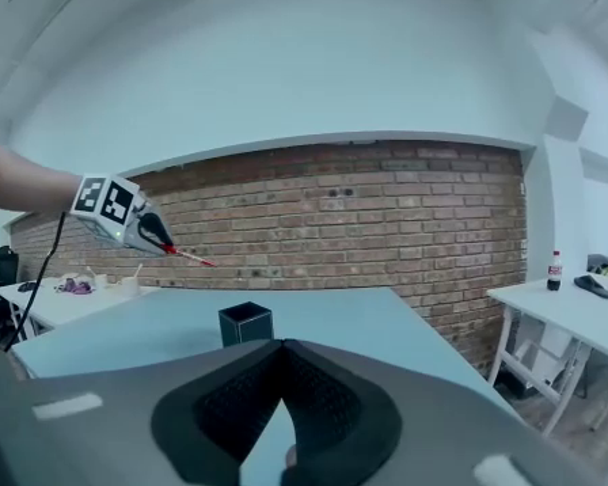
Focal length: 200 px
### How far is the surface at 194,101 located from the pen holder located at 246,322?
40.1 inches

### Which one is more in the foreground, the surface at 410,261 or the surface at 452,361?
The surface at 452,361

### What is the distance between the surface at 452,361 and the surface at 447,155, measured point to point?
36.0 inches

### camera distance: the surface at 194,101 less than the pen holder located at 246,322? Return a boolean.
False

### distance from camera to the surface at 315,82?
29.4 inches

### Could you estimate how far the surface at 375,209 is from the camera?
35.3 inches

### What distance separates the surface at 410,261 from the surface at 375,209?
11.3 inches

